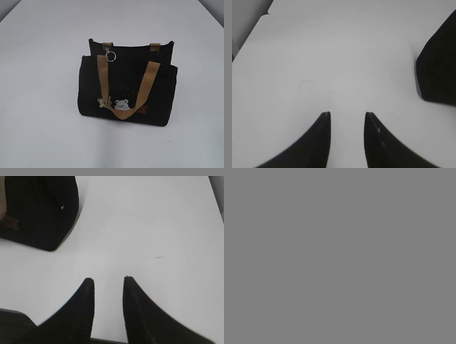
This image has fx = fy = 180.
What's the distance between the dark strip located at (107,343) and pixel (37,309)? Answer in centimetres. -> 14.2 centimetres
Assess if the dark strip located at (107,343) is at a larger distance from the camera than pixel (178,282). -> no
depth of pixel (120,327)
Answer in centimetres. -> 33.1 centimetres
